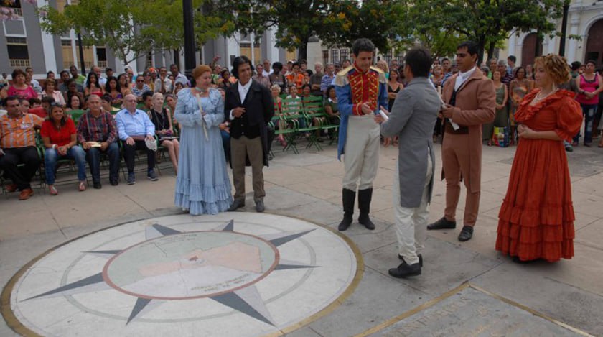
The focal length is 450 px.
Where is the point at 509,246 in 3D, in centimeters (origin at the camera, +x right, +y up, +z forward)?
(191, -72, 418)

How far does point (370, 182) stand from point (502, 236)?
145 cm

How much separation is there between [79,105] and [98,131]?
74.2 inches

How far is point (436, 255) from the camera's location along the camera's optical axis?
432cm

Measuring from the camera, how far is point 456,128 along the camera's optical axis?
14.8ft

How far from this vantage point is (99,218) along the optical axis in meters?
5.57

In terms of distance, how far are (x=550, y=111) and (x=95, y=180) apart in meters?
6.16

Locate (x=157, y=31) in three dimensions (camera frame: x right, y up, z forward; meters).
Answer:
(-5.97, 5.65, 18.86)

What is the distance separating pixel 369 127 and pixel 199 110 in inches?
83.3

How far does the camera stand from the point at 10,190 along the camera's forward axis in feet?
21.9

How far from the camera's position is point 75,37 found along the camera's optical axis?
3225cm

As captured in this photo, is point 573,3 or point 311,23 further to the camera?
point 573,3

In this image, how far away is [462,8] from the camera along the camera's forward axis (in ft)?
49.6

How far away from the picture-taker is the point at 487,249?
4457 millimetres

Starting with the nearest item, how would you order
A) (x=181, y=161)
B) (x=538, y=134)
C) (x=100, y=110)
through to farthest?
(x=538, y=134)
(x=181, y=161)
(x=100, y=110)

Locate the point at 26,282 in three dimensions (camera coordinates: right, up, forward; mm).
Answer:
(-2342, -965, 3869)

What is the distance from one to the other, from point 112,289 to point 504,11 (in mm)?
14490

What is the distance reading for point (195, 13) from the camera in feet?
67.9

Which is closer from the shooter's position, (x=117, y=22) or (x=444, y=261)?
(x=444, y=261)

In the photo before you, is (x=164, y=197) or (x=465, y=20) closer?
(x=164, y=197)

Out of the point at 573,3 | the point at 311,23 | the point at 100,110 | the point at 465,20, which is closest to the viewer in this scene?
the point at 100,110

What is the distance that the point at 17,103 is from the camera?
6746 mm

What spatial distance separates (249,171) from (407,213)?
4.75 metres
